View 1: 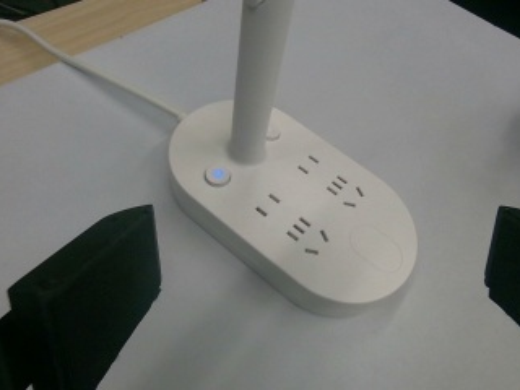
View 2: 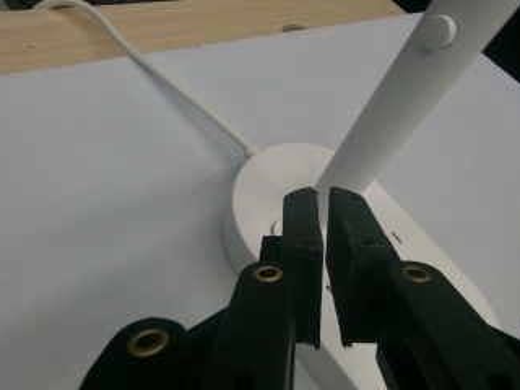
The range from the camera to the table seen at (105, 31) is 30.2 cm.
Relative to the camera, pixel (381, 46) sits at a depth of 38.6 cm.
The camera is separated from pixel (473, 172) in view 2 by 30.1 cm.
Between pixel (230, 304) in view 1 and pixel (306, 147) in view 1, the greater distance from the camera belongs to pixel (306, 147) in view 1.
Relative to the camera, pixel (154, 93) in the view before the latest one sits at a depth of 29.7 cm.
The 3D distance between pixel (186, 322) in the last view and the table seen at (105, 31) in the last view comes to 25.3 cm.
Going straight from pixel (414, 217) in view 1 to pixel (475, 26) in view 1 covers 33.3 cm.
